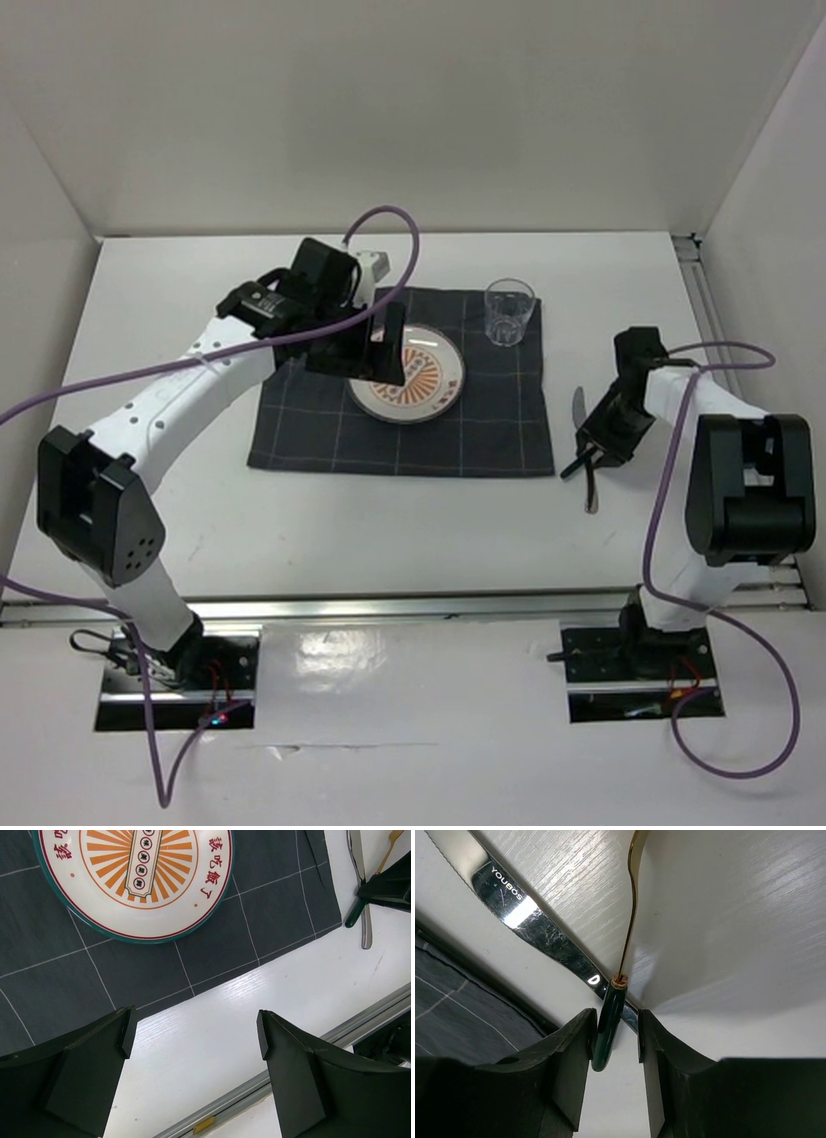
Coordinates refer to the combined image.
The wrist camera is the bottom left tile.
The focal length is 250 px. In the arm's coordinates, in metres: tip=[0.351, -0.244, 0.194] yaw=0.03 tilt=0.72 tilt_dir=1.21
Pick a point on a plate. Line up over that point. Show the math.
Plate: pixel (135, 881)
Spot straight below the gripper: (156, 969)
Error right in the image ≈ -0.020 m
Error up in the image ≈ 0.099 m
Image right, in the arm's axes = (cos(yaw), sin(yaw)) = (cos(0.03), sin(0.03)) = (1.000, 0.030)
Image up, in the arm's axes = (-sin(yaw), cos(yaw)) = (-0.030, 1.000)
Move = error right × image right + error up × image up = -0.020 × (1.000, 0.030) + 0.099 × (-0.030, 1.000) = (-0.023, 0.098) m
Target = tip + move = (0.351, -0.244) + (-0.023, 0.098) = (0.328, -0.146) m
Length of the move = √((-0.023)² + 0.098²) = 0.101 m
Lined up before moving (within 0.02 m)? 0.101 ≥ 0.02, so no
